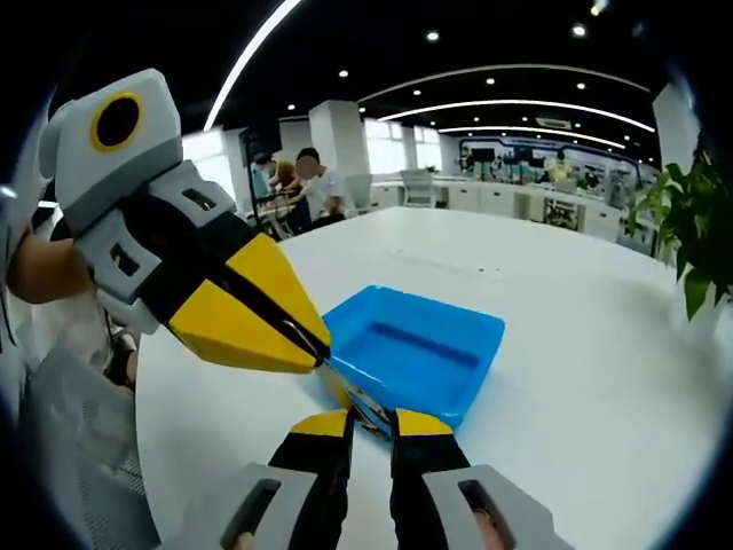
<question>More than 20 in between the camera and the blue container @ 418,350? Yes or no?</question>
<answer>no</answer>
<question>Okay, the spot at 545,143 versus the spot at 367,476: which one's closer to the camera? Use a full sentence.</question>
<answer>In the depth comparison of the spot at 545,143 and the spot at 367,476, the closer one is the spot at 367,476.</answer>
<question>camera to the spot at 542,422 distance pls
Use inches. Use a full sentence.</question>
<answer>The distance between the lens and the spot at 542,422 is 5.9 in.</answer>
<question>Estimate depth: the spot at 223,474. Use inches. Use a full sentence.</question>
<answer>From the viewpoint of this photo, the spot at 223,474 is 5.3 in away.</answer>
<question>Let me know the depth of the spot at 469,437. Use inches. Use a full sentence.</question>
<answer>The spot at 469,437 has a depth from the camera of 6.3 in.</answer>
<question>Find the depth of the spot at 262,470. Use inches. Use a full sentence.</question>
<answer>Relative to the camera, the spot at 262,470 sits at a depth of 1.9 in.</answer>
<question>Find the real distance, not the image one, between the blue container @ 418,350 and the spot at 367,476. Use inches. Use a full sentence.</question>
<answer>The vector from the blue container @ 418,350 to the spot at 367,476 has a length of 5.9 in.</answer>
